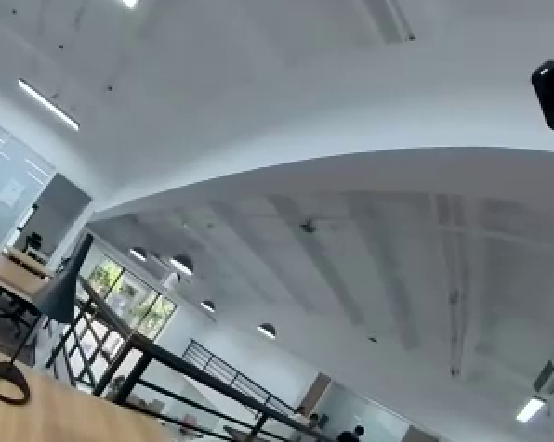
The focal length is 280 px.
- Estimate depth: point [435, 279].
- Roughly 3.381 metres from the viewpoint.
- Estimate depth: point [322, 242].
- Roughly 4.161 metres from the viewpoint.
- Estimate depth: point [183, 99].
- Roughly 3.653 metres from the viewpoint.
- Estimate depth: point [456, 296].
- Roughly 3.342 metres from the viewpoint.
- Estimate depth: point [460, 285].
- Roughly 3.183 metres from the viewpoint.
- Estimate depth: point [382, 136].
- Roughly 1.241 metres from the viewpoint.
